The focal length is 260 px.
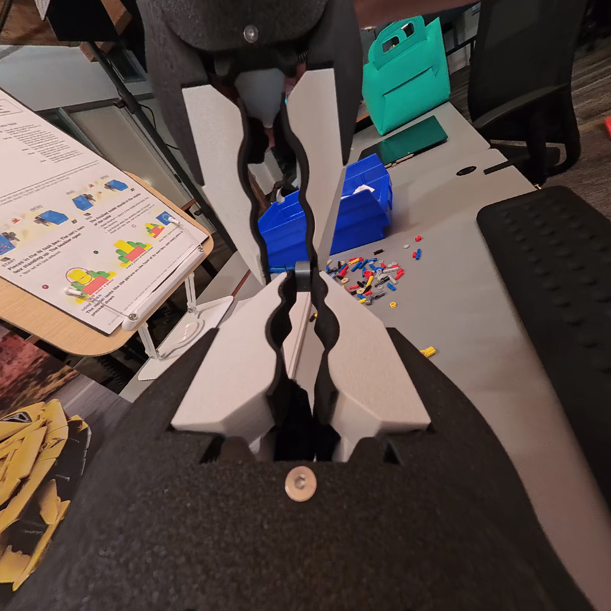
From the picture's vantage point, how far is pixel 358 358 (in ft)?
0.274

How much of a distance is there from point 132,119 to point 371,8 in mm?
5632

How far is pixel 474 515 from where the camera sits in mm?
46

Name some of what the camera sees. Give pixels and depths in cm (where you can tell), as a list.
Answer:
- black mat (555,264): 24.6 cm
- grey table (445,331): 27.5 cm
- blue bin (357,218): 45.5 cm
- pin (277,269)

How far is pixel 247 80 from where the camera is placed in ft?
0.431

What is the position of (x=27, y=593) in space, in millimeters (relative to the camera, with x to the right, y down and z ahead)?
(-43, 45, 40)

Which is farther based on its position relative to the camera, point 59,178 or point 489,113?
point 489,113

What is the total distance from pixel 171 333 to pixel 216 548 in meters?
0.652

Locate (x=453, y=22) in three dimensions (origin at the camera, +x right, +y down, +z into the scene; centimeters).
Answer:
(275.1, -525.1, 475.0)

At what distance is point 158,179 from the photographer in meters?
4.348

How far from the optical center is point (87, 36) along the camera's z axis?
578mm

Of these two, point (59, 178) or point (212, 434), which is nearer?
point (212, 434)

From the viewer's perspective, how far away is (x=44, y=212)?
15.52 inches

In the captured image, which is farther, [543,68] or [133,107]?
[543,68]

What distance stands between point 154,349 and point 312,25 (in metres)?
0.539

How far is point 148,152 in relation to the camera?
4298 mm

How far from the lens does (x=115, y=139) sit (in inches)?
153.28
